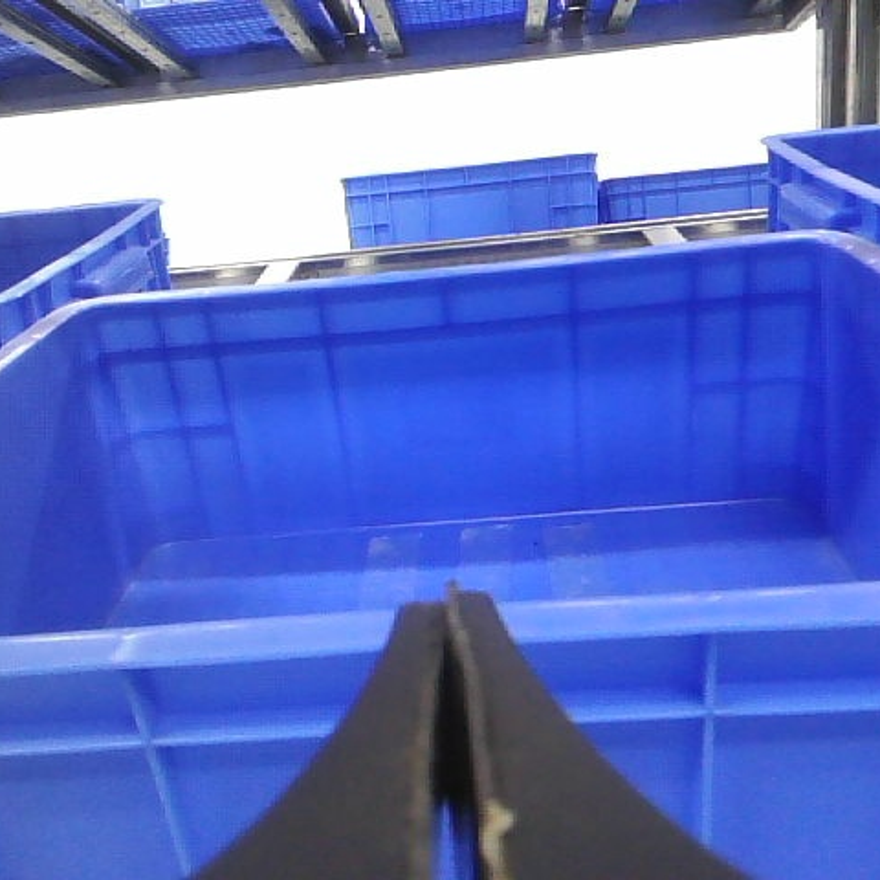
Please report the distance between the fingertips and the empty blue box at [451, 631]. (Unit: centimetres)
1.7 cm.
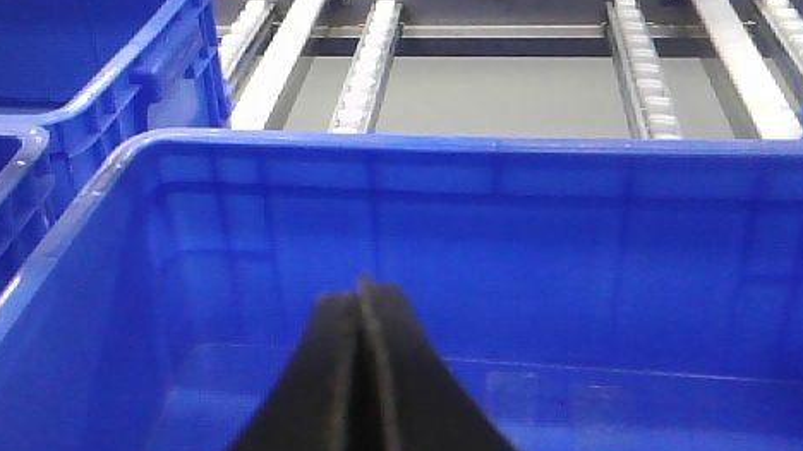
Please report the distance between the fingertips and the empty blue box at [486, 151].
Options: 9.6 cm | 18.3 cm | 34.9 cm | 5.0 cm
34.9 cm
